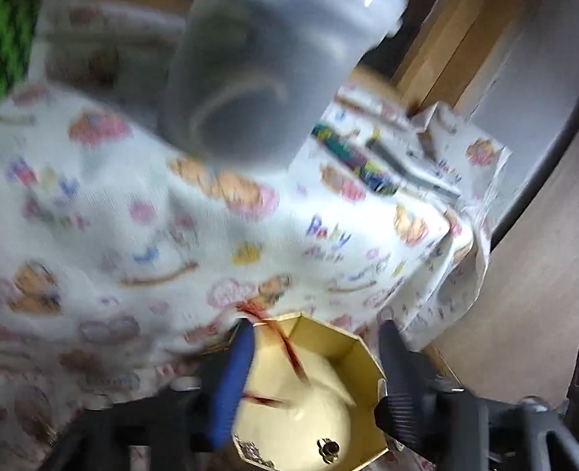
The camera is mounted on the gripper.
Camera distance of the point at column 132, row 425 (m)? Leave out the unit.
0.062
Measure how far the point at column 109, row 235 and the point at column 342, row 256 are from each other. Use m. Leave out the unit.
0.122
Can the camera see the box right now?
yes
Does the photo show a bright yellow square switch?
no
